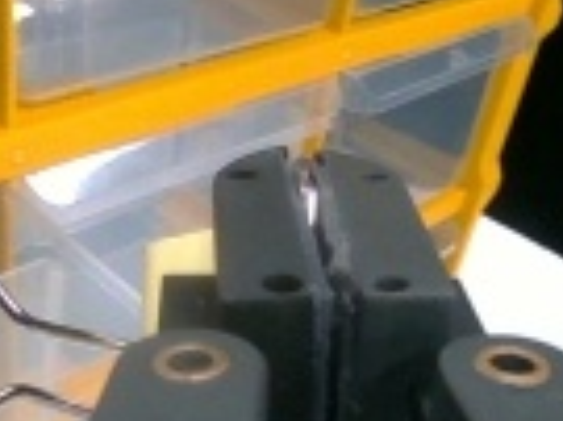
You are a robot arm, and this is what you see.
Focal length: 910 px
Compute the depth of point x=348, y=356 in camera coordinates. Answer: About 91mm.
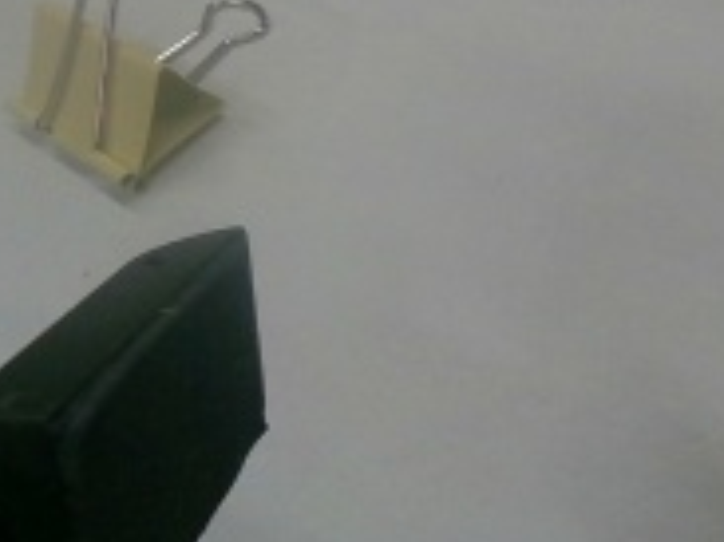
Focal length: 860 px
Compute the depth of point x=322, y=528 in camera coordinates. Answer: About 143mm.
